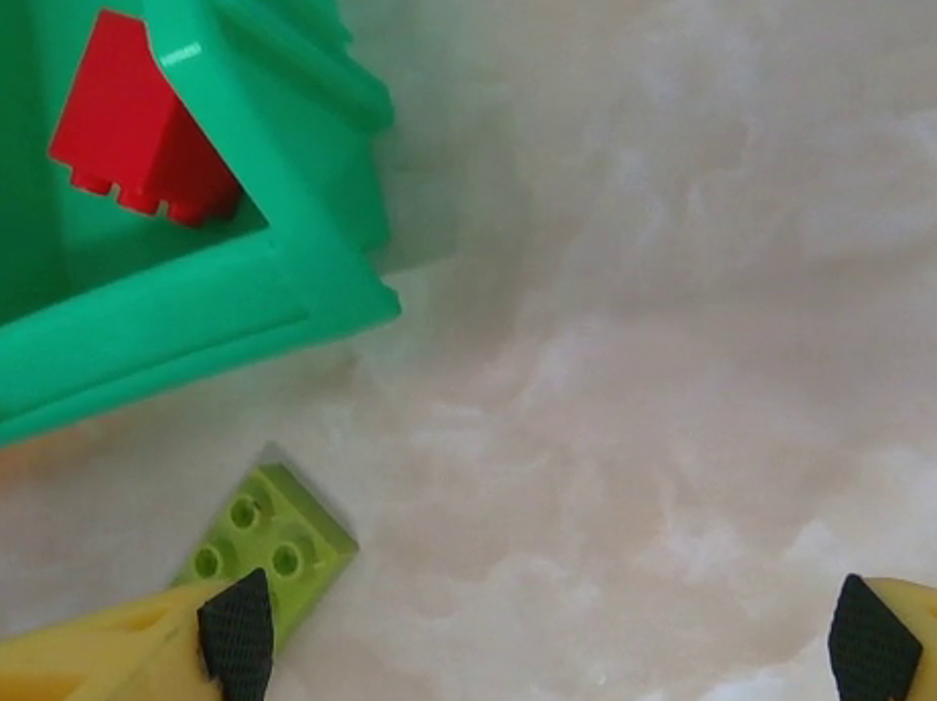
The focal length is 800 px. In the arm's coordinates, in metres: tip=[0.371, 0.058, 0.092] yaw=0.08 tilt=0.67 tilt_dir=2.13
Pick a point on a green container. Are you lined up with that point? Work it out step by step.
Green container: at (41, 345)
Spot straight below the gripper: (678, 530)
Offset right in the image ≈ -0.129 m
Offset up in the image ≈ 0.040 m
Image right, in the arm's axes = (cos(yaw), sin(yaw)) = (cos(0.08), sin(0.08)) = (0.997, 0.080)
Image up, in the arm's axes = (-sin(yaw), cos(yaw)) = (-0.080, 0.997)
Move = offset right * image right + offset up * image up = -0.129 * (0.997, 0.080) + 0.040 * (-0.080, 0.997) = (-0.132, 0.030) m
Goal = tip + move = (0.371, 0.058) + (-0.132, 0.030) = (0.239, 0.088) m
Length of the move = sqrt((-0.132)^2 + 0.030^2) = 0.135 m
Lined up (within 0.02 m)? 0.135 >= 0.02, so no
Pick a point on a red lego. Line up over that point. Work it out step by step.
Red lego: at (126, 132)
Spot straight below the gripper: (678, 530)
Offset right in the image ≈ -0.118 m
Offset up in the image ≈ 0.091 m
Image right, in the arm's axes = (cos(yaw), sin(yaw)) = (cos(0.08), sin(0.08)) = (0.997, 0.080)
Image up, in the arm's axes = (-sin(yaw), cos(yaw)) = (-0.080, 0.997)
Move = offset right * image right + offset up * image up = -0.118 * (0.997, 0.080) + 0.091 * (-0.080, 0.997) = (-0.125, 0.081) m
Goal = tip + move = (0.371, 0.058) + (-0.125, 0.081) = (0.246, 0.139) m
Length of the move = sqrt((-0.125)^2 + 0.081^2) = 0.149 m
Lined up already (within 0.02 m)? 0.149 >= 0.02, so no
